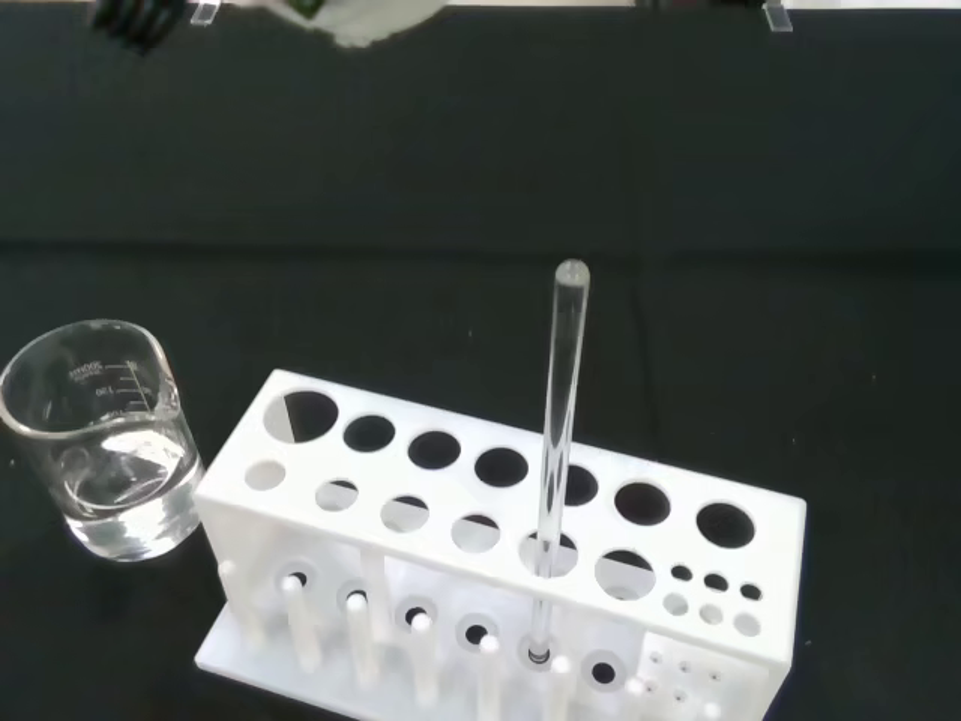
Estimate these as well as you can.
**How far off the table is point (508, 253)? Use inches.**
0.0

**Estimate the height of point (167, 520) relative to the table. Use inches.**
0.8

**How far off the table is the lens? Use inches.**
15.0

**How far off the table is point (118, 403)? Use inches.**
1.8

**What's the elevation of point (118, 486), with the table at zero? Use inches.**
2.2

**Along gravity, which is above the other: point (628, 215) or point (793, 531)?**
point (793, 531)

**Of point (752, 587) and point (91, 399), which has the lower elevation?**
point (91, 399)

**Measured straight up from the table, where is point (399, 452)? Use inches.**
3.5

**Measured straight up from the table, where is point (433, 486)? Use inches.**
3.5

